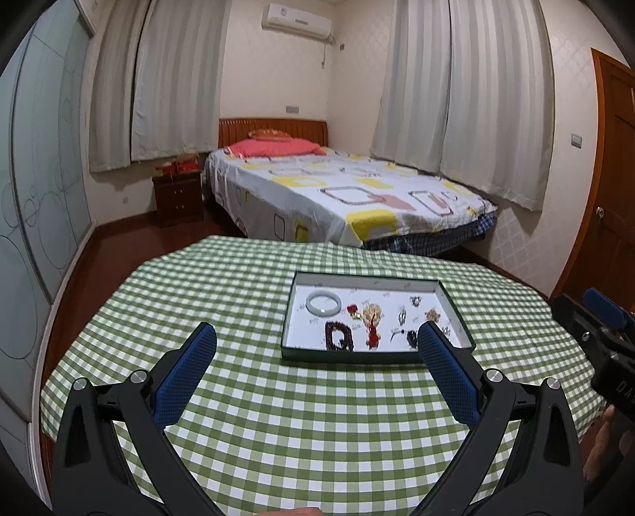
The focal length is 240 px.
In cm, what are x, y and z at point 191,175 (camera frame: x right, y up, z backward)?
(-111.3, 71.1, -187.2)

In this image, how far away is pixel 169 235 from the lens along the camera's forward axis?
1774mm

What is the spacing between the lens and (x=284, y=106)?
2446mm

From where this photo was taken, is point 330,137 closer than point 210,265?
No

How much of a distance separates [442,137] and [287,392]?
206.1cm

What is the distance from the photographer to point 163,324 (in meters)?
0.382

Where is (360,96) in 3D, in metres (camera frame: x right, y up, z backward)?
(0.470, 1.752, -2.243)

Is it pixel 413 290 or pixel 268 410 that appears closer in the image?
pixel 268 410

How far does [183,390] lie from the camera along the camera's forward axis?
0.242 ft

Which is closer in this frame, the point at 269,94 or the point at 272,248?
the point at 272,248

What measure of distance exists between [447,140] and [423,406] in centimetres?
196.5

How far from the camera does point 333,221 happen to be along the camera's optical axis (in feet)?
2.494

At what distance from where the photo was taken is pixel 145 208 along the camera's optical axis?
6.599ft

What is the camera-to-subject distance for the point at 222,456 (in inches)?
8.03

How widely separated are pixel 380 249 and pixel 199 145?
210.4 centimetres

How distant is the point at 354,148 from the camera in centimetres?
255.8

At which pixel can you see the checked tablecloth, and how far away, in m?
(318,417), 0.272 m

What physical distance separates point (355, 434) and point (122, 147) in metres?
2.537
